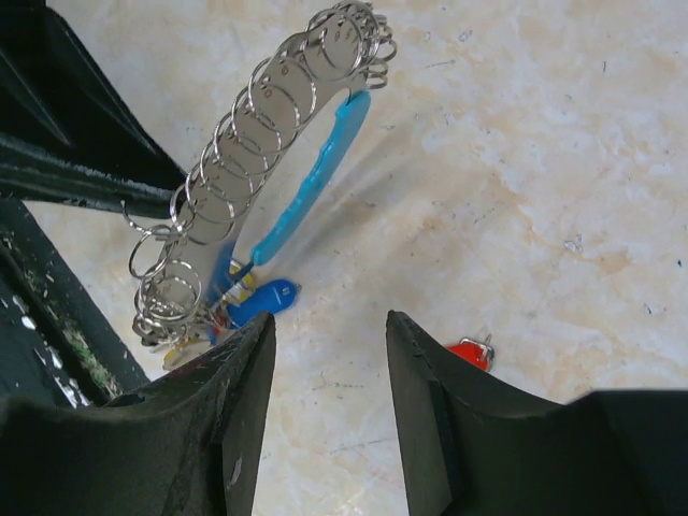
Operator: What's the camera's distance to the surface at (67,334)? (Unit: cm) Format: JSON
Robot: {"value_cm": 30.4}
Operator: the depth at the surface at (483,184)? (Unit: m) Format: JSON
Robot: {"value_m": 0.269}
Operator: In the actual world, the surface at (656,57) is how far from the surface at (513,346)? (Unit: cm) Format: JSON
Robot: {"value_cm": 20.6}
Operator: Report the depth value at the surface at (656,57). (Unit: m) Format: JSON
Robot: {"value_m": 0.266}
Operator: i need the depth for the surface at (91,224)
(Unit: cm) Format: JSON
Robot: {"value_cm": 29.4}
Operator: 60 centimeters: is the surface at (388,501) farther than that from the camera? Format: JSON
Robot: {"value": false}
